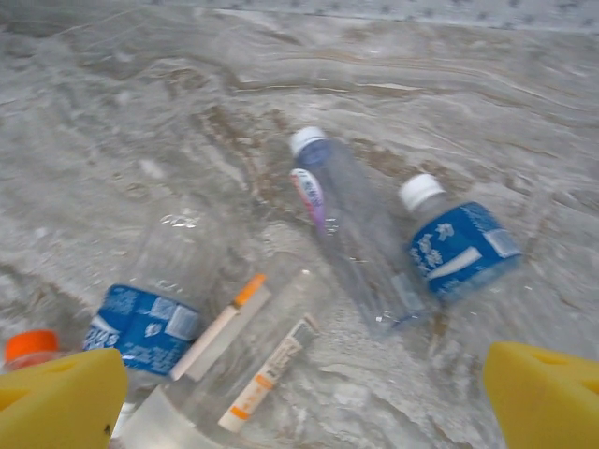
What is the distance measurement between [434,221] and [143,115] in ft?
1.045

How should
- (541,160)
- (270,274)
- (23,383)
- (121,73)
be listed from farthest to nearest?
(121,73) → (541,160) → (270,274) → (23,383)

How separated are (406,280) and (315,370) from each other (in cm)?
9.3

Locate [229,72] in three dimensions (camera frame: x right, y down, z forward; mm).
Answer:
(-81, -173, 413)

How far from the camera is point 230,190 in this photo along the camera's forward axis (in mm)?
341

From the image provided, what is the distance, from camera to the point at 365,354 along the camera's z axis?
26.9cm

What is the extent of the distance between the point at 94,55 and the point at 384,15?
360 millimetres

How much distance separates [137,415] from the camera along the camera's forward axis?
8.88 inches

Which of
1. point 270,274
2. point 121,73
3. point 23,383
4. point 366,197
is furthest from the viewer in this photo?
point 121,73

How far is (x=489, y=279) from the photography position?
238 mm

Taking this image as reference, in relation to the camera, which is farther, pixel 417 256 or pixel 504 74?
pixel 504 74

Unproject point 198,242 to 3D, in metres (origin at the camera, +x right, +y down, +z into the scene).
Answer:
(-0.073, 0.013, 0.260)

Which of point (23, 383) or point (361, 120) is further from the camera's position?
point (361, 120)

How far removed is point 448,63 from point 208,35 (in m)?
0.286

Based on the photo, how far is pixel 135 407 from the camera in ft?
0.770

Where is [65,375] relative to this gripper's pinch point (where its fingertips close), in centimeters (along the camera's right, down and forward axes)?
(-5.0, -0.4, -1.8)

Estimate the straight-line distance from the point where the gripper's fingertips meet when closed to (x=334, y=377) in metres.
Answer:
0.187

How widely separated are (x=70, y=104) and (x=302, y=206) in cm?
29.6

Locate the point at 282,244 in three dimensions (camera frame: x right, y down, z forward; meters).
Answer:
(-0.016, 0.017, 0.313)

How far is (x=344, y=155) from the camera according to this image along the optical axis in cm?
30.7

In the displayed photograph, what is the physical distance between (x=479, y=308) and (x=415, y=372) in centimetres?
7.2

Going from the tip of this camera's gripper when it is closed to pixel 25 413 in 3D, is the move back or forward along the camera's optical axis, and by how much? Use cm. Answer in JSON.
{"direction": "back", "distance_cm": 3.0}

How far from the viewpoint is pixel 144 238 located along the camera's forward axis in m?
0.269

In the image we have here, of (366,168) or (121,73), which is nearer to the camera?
(366,168)

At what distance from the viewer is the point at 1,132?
394 mm

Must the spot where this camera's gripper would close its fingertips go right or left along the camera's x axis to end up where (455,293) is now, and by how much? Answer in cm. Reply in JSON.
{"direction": "right", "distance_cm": 10.3}

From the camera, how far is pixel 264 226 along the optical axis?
322 millimetres
